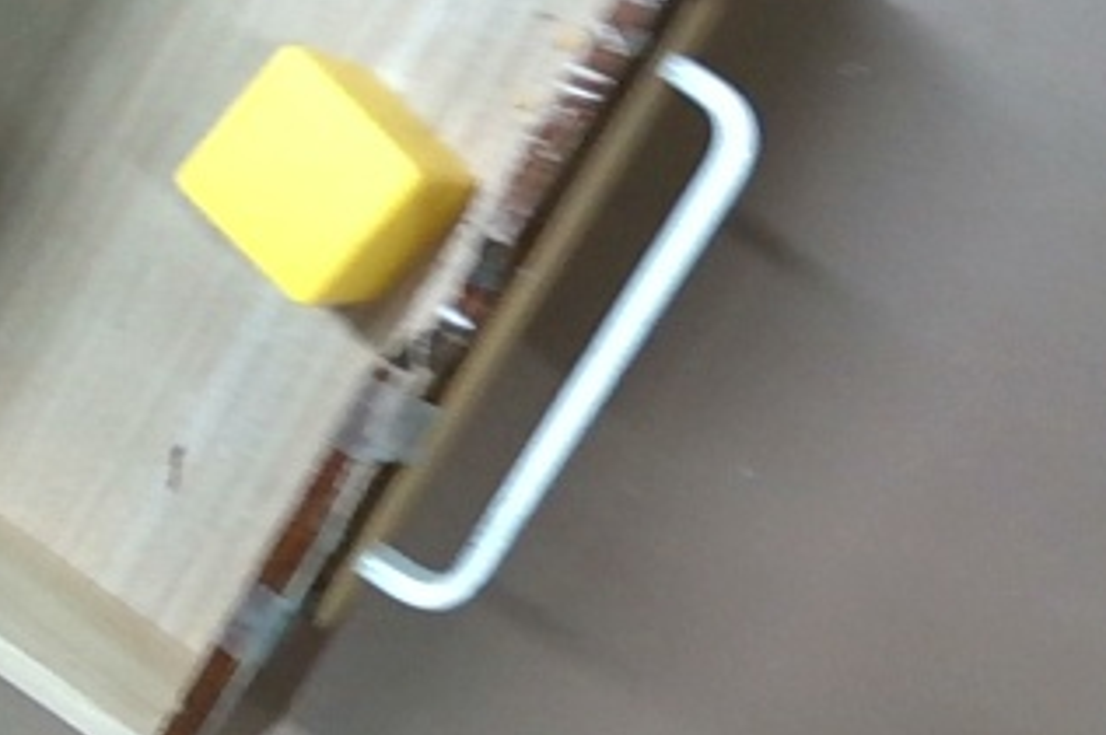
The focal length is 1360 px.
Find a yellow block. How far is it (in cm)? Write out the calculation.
Pixel: (316, 176)
Opposite edges: (237, 98), (417, 264)
Size in pixels = √((417 − 237)² + (264 − 98)²) = 245 px
Physical size ≈ 6.2 cm
Depth = focal length × physical size ÷ size in pixels = 1360 × 6.2 ÷ 245 = 34.4 cm
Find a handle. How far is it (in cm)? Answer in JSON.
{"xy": [617, 337], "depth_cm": 36.0}
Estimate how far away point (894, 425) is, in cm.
48.9
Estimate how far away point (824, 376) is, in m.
0.493
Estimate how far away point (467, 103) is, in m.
0.388
